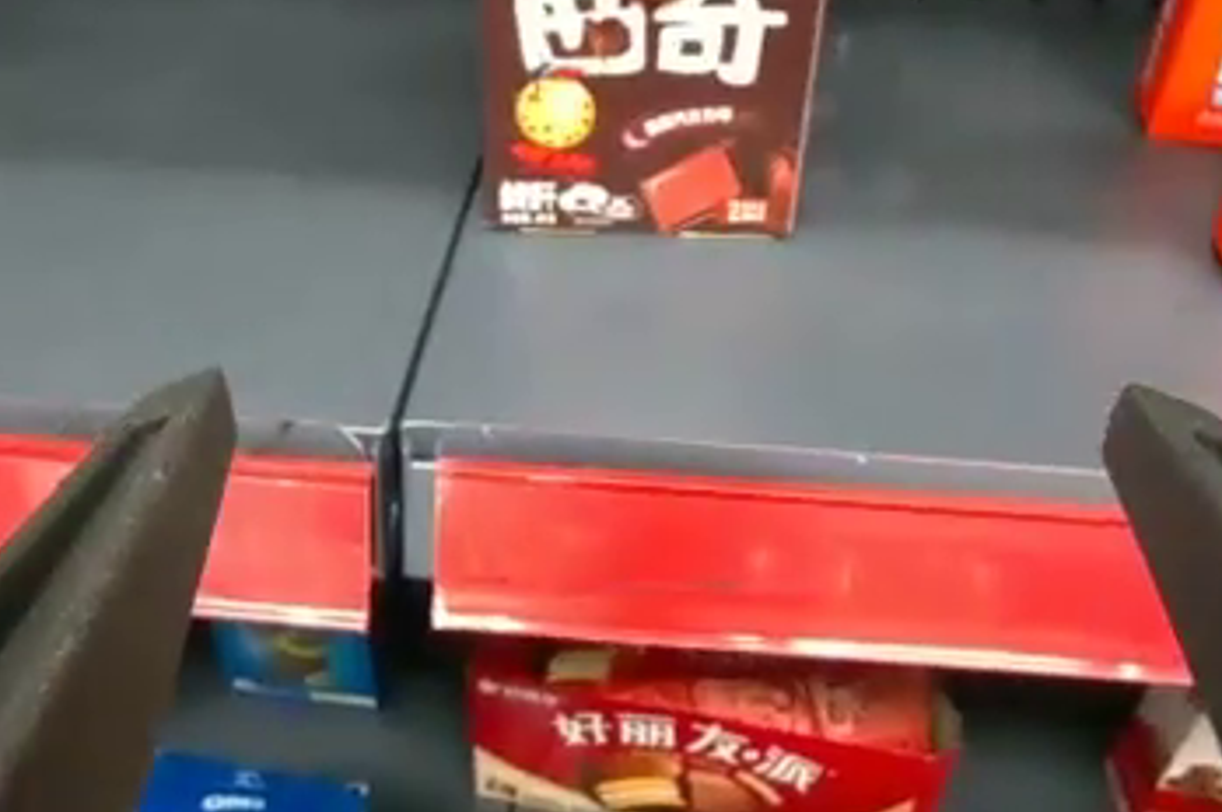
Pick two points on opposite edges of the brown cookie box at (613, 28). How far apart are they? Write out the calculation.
Actual size ≈ 8.2 cm
Edges: (488, 28), (821, 28)
Size in pixels = 821 - 488 = 333 px
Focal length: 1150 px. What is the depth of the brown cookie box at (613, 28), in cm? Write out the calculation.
Distance from the camera = focal length * actual size / size in pixels = 1150 * 8.2 / 333 = 28.3 cm
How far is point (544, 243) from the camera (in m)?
0.313
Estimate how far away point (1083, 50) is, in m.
0.426
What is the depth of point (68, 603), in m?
0.087
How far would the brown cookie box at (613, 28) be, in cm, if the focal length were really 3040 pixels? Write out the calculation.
Distance from the camera = focal length * actual size / size in pixels = 3040 * 8.2 / 333 = 74.9 cm
